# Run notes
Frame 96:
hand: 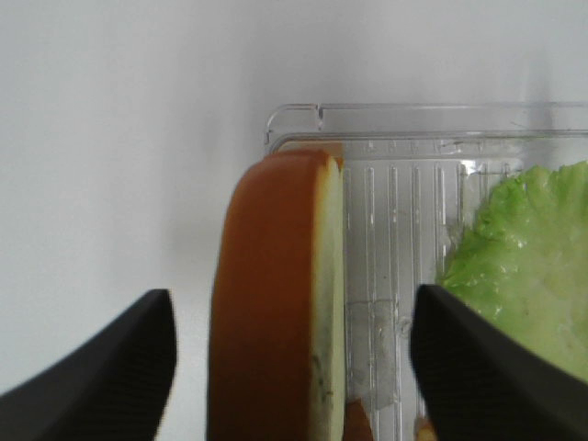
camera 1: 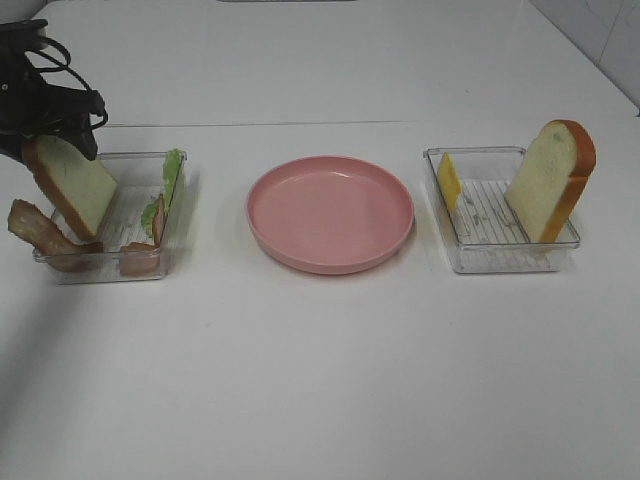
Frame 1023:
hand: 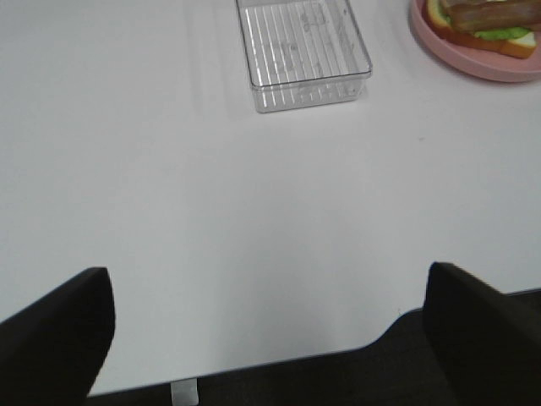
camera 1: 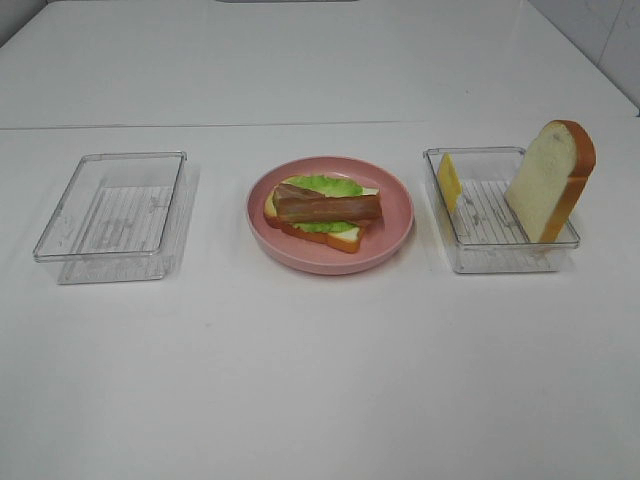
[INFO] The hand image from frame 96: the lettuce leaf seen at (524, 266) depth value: 20.2 centimetres
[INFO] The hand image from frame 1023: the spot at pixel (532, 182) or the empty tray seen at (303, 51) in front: the spot at pixel (532, 182)
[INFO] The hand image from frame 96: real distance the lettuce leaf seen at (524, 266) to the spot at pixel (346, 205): 8.2 centimetres
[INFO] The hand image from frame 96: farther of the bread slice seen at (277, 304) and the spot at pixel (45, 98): the spot at pixel (45, 98)
